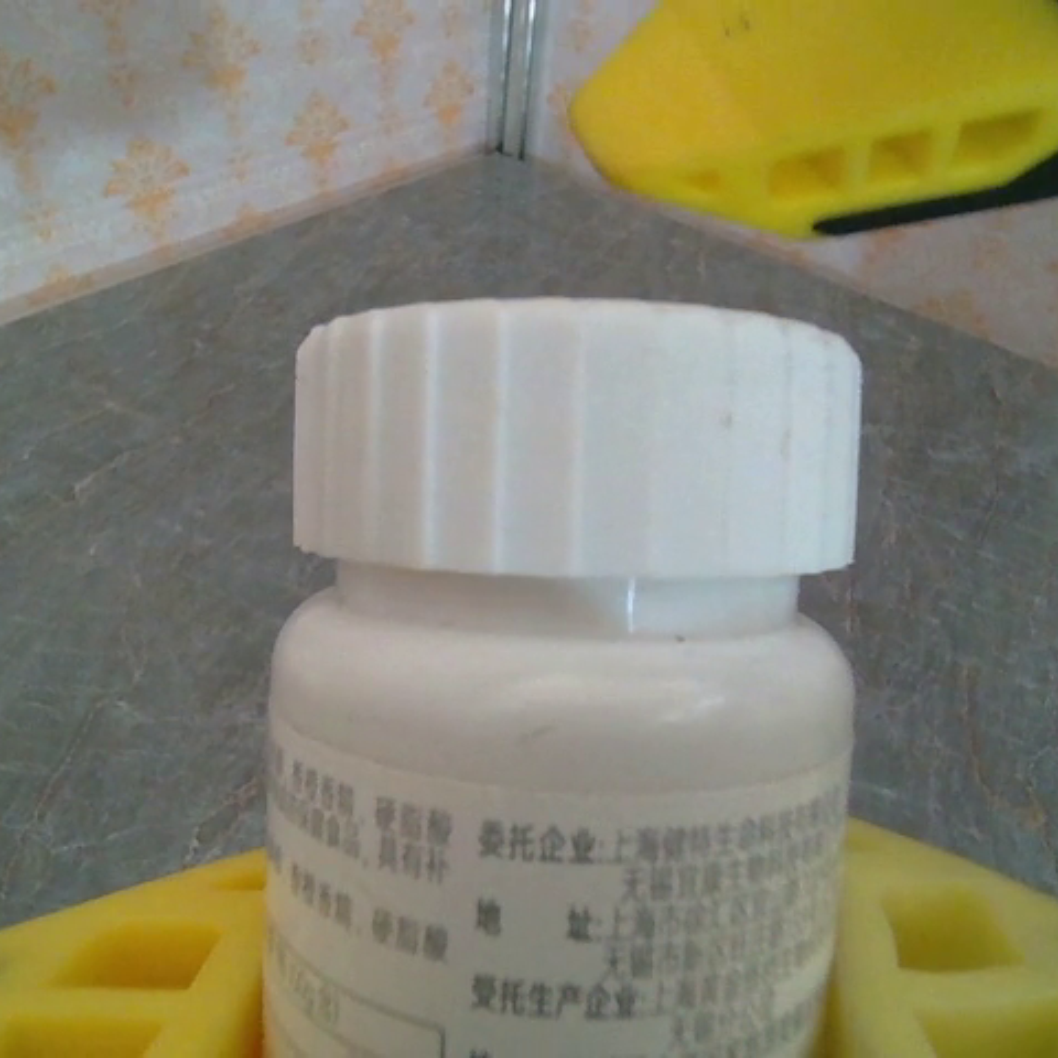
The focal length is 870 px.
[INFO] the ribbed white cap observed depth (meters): 0.05
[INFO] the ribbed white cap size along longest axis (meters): 0.04
